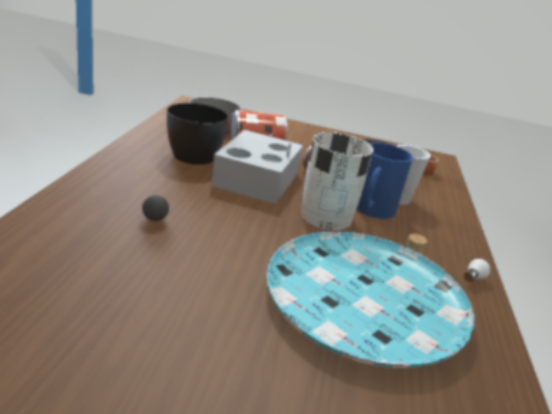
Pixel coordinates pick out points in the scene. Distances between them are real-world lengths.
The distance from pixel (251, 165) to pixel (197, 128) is 0.135 m.
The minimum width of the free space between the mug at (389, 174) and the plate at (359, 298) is 0.081 m.
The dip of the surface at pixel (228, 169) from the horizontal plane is 90 deg.
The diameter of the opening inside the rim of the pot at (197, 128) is 0.114 m.
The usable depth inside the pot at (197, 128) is 0.086 m.
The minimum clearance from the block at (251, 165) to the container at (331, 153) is 0.043 m.
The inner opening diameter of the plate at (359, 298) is 0.274 m.
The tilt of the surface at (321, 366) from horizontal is 0 deg.
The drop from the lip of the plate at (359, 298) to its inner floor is 0.017 m.
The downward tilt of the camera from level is 28 deg.
